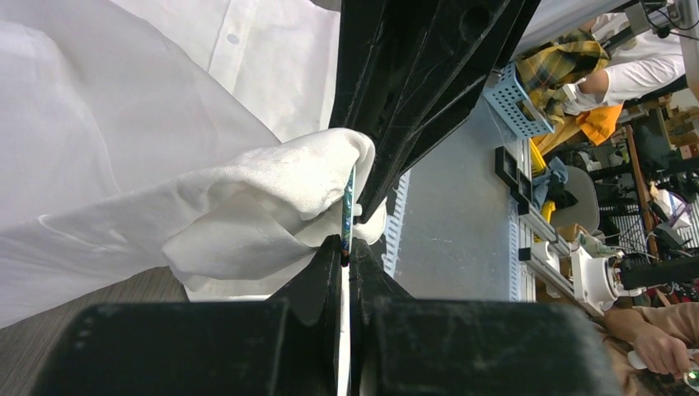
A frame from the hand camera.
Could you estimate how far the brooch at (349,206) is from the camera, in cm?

13 cm

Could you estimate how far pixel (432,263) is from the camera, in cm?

56 cm

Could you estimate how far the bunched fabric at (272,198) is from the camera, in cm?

12 cm

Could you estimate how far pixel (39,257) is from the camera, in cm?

22 cm

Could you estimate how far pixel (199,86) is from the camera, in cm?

35 cm

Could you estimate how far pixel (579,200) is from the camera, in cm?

147 cm

